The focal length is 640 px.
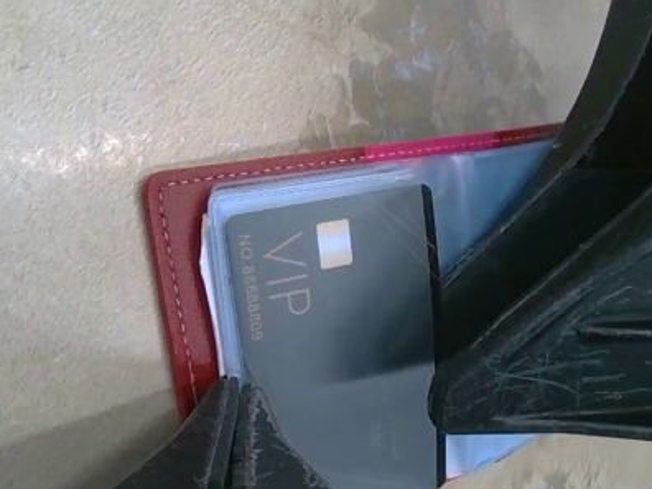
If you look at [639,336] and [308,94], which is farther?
[308,94]

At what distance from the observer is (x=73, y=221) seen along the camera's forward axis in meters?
0.127

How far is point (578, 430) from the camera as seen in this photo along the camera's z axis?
5.56 inches

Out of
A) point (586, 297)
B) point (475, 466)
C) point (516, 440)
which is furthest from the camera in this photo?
point (516, 440)

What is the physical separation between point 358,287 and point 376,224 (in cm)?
1.6

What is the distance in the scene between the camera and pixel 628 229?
13.6cm

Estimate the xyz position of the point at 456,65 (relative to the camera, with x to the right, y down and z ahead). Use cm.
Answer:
(4.1, -5.7, 21.2)

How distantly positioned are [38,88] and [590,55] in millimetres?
224

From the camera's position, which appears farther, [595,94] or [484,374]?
[595,94]

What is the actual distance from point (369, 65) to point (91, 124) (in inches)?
3.37

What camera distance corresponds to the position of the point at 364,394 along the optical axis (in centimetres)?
16.2

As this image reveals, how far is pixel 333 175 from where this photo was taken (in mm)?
159

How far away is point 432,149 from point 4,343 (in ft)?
0.409

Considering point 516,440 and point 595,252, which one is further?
point 516,440

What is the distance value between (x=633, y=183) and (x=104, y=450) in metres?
0.143

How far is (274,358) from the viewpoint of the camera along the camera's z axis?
5.88 inches

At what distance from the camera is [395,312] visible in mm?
164

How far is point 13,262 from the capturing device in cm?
11.9

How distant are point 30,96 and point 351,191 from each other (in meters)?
0.074

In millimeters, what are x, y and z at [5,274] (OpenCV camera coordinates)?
(-61, 6, 118)

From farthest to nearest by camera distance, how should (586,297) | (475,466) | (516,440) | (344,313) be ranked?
(516,440) → (475,466) → (344,313) → (586,297)

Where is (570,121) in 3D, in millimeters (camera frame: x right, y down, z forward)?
(65, -33, 180)

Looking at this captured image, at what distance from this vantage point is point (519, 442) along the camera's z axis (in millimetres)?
218
